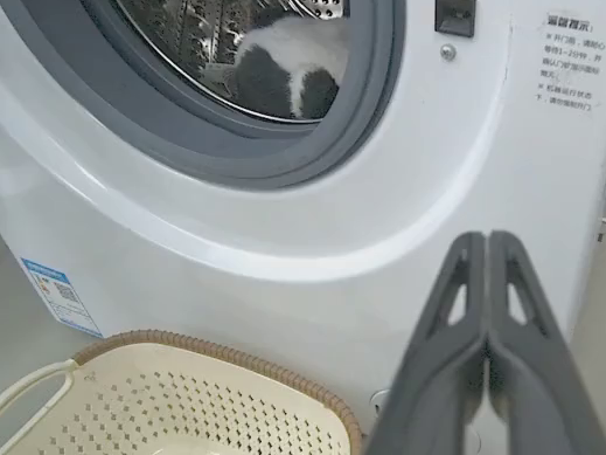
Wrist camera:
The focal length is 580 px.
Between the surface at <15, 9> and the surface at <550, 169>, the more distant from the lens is the surface at <15, 9>.
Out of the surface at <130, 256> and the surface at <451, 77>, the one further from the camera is the surface at <130, 256>.
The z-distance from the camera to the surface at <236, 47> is 580 mm.
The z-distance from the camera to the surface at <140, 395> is 650 mm.
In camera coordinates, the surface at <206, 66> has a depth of 591 mm.
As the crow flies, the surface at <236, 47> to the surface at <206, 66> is 35 mm.
